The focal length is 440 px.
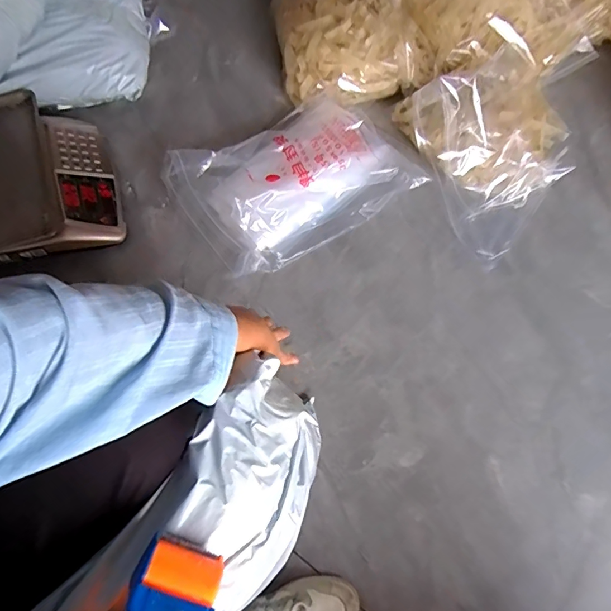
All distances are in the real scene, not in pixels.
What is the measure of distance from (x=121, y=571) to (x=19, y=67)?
34.52 inches

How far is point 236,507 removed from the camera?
14.82 inches

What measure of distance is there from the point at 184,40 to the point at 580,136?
919 millimetres

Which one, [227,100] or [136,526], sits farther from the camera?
[227,100]

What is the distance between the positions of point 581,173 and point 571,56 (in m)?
0.282

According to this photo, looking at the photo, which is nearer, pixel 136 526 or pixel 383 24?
pixel 136 526

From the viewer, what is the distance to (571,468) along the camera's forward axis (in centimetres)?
75.2

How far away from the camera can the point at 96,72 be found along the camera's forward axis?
0.850 metres

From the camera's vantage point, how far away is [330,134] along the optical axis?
88.8 centimetres

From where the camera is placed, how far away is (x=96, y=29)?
0.844 meters

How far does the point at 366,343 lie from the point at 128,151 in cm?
63.0

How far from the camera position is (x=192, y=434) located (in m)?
0.392

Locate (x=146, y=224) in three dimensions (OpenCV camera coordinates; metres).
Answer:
(-0.310, -0.157, 0.863)

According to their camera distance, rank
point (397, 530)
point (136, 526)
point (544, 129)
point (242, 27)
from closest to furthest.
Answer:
point (136, 526) → point (397, 530) → point (544, 129) → point (242, 27)

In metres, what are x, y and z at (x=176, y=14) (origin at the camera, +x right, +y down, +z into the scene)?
(-0.295, -0.666, 1.016)

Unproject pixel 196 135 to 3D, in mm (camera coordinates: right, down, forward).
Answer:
(-237, -372, 968)

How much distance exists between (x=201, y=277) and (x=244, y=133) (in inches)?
14.44

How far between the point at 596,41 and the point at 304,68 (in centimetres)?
71.9

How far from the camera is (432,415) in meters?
0.769

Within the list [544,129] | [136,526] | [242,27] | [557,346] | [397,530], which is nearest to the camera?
[136,526]

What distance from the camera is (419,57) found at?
0.917m

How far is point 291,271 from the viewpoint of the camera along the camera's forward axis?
0.843 meters

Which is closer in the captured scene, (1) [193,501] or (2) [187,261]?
(1) [193,501]
